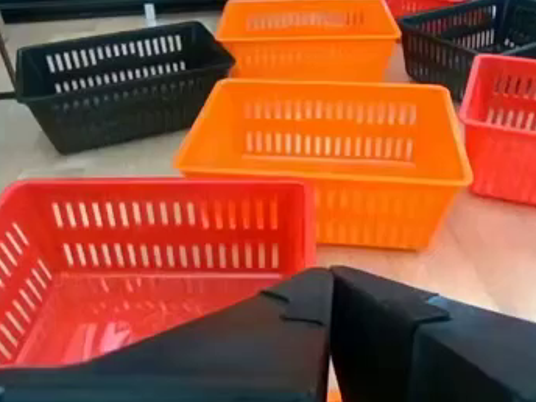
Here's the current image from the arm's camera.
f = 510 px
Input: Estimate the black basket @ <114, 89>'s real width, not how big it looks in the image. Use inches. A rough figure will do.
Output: 6
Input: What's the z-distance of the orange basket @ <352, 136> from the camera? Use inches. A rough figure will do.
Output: 14
